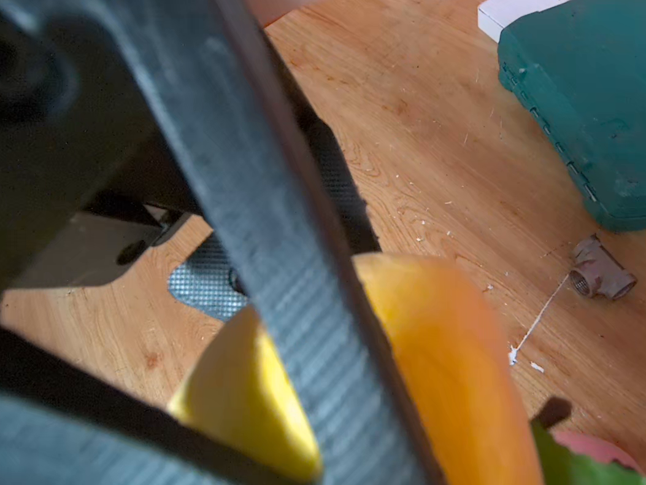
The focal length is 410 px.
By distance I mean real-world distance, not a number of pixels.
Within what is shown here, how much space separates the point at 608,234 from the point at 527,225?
0.069 m

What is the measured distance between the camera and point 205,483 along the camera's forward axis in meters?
0.049

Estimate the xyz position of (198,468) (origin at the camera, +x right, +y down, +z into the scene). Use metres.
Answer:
(-0.013, 0.024, 0.049)

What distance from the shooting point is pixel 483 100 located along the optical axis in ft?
1.464

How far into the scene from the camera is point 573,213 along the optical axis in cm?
33.9

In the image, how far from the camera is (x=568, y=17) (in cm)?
38.3

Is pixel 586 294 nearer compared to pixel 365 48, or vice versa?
pixel 586 294

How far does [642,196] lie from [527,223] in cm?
9.5

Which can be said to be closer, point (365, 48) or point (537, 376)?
point (537, 376)

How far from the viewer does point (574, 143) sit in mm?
316

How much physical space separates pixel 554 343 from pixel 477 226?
0.399 feet

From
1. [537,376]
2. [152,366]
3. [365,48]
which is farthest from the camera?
[365,48]

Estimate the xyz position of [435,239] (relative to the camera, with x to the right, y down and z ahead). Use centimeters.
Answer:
(10.7, -0.3, 37.5)

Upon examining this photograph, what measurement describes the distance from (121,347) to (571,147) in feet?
1.444

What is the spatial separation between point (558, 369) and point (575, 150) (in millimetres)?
169

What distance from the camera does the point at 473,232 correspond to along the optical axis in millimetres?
364

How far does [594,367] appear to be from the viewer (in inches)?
10.61

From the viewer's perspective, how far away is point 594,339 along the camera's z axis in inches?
10.99

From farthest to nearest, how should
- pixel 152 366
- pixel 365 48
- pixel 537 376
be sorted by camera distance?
1. pixel 365 48
2. pixel 152 366
3. pixel 537 376

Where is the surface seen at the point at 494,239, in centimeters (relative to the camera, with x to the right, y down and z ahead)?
(15.7, -0.2, 35.3)

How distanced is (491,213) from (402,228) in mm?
86

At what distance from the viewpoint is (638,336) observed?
0.269 meters
